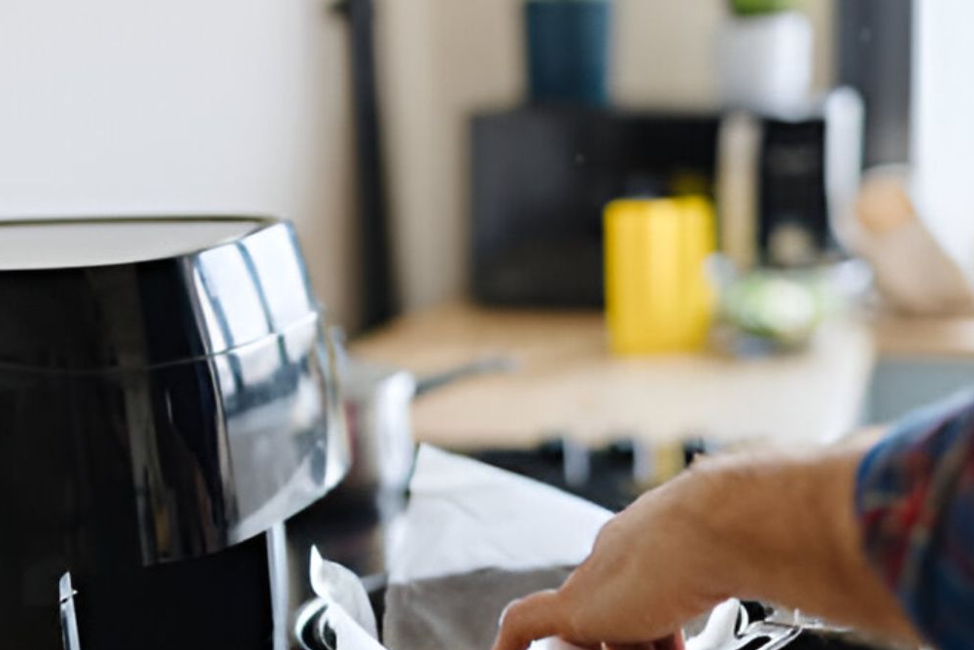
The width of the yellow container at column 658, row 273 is 0.1 metres.
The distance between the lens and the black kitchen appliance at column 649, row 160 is 3.0 metres.
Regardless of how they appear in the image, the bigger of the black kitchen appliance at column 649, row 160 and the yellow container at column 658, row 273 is the black kitchen appliance.
